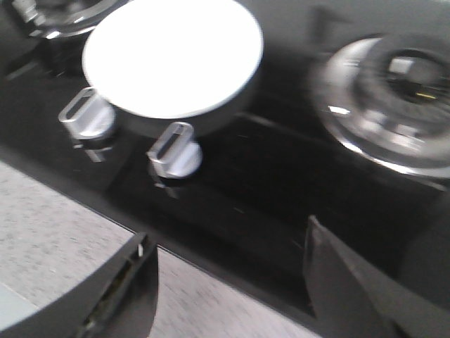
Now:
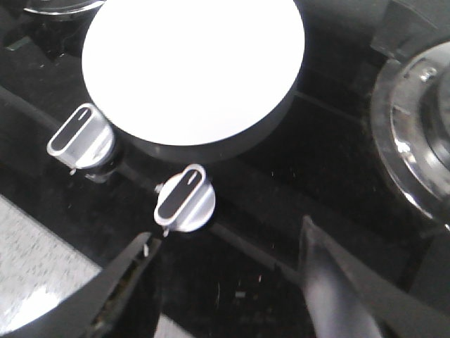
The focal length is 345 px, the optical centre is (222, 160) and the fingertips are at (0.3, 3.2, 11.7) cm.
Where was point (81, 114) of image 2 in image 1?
[87, 93]
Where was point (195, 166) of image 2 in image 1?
[182, 123]
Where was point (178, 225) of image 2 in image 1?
[171, 170]
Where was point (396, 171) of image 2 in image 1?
[331, 124]
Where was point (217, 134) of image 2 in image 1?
[198, 104]
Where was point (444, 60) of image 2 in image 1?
[363, 53]
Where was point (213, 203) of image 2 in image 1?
[200, 156]
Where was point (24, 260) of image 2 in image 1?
[36, 217]
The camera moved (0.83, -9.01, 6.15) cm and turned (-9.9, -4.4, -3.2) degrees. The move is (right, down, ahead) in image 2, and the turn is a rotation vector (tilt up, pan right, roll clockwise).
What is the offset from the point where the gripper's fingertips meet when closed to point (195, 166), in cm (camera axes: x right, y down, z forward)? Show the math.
In image 1: (182, 123)
Lens distortion: small
Without the rotation = (182, 123) rotated by (9.9, 4.4, 3.2) degrees = (212, 60)
Disparity in y = 60 − 166 = -106 px
Pixels from centre = 60 − 160 = -100 px
Depth = (focal length × move down − pixels from centre × move ahead) ÷ disparity = (345 × (-9.01) − (-100) × 6.15) ÷ (-106) = (-3108.45 − (-615)) ÷ (-106) = -2493.45 ÷ (-106) = 23.5 cm
Right of the camera = (x − centre x) × depth ÷ focal length = (195 − 222) × 23.5 ÷ 345 = -1.8 cm
Down from the camera = (y − centre y) × depth ÷ focal length = (166 − 160) × 23.5 ÷ 345 = 0.4 cm
From the fingertips = (right, down, depth) − fingertips = (-1.8, 0.4, 23.5) − (0.3, 3.2, 11.7) = (-2.1, -2.8, 11.8) cm
Between the fingers? no
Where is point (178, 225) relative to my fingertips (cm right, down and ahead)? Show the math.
In image 1: (171, 170)
Lens distortion: small
Without the rotation = (171, 170) rotated by (9.9, 4.4, 3.2) degrees = (199, 108)
Disparity in y = 108 − 225 = -117 px
Pixels from centre = 108 − 160 = -52 px
Depth = (focal length × move down − pixels from centre × move ahead) ÷ disparity = (345 × (-9.01) − (-52) × 6.15) ÷ (-117) = (-3108.45 − (-319.8)) ÷ (-117) = -2788.65 ÷ (-117) = 23.8 cm
Right of the camera = (x − centre x) × depth ÷ focal length = (178 − 222) × 23.8 ÷ 345 = -3.0 cm
Down from the camera = (y − centre y) × depth ÷ focal length = (225 − 160) × 23.8 ÷ 345 = 4.5 cm
From the fingertips = (right, down, depth) − fingertips = (-3.0, 4.5, 23.8) − (0.3, 3.2, 11.7) = (-3.3, 1.3, 12.1) cm
Between the fingers? no
